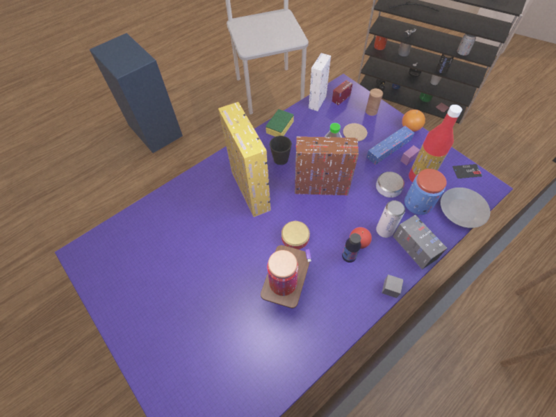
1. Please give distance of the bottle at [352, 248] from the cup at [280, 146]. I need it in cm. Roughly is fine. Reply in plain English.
As the crow flies, the bottle at [352, 248] to the cup at [280, 146] is 46cm.
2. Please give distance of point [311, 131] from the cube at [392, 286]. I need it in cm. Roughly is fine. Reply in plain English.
As the crow flies, point [311, 131] to the cube at [392, 286] is 64cm.
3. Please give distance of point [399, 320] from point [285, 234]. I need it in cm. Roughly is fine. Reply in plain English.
As the crow flies, point [399, 320] to point [285, 234] is 102cm.
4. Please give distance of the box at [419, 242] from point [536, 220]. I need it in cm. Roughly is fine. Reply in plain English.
As the crow flies, the box at [419, 242] to point [536, 220] is 149cm.
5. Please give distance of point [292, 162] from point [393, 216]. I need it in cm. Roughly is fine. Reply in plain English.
As the crow flies, point [292, 162] to point [393, 216] is 42cm.
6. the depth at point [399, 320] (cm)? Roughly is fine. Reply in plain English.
The depth at point [399, 320] is 176cm.
